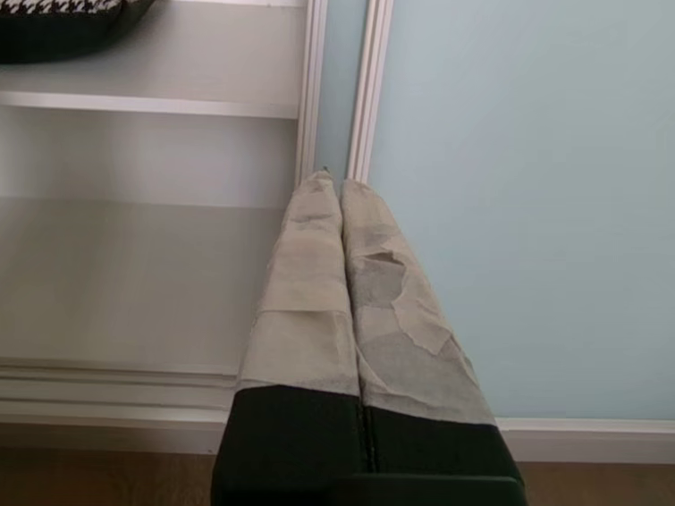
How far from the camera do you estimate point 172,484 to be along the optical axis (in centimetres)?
80.3

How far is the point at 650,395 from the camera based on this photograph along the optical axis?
83.7 centimetres

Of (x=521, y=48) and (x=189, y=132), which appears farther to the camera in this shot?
(x=189, y=132)

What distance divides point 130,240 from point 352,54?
0.695 m

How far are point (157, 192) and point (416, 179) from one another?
2.362 feet

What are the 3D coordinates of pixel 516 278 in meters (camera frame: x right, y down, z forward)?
(0.207, 0.029, 0.699)

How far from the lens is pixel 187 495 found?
2.612ft

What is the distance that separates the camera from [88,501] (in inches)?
30.30

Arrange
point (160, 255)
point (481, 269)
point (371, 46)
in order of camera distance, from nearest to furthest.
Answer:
point (371, 46)
point (481, 269)
point (160, 255)

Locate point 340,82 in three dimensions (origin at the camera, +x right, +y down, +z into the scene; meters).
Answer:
(0.002, -0.167, 0.565)

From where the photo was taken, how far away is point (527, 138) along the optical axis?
59.1cm

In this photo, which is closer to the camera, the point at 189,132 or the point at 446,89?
the point at 446,89

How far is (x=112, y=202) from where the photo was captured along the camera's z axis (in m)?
1.171

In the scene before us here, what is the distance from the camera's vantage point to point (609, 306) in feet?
2.410

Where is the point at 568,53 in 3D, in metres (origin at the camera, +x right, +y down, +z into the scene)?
(0.210, -0.183, 0.542)

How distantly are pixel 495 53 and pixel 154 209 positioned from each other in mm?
822

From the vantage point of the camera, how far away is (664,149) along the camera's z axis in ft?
1.999

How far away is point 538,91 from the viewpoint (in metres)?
0.563

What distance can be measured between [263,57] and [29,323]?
22.21 inches

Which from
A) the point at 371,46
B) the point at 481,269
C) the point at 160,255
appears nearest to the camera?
the point at 371,46

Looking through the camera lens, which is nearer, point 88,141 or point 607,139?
point 607,139

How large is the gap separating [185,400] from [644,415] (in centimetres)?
64.6

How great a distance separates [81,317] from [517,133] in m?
0.719
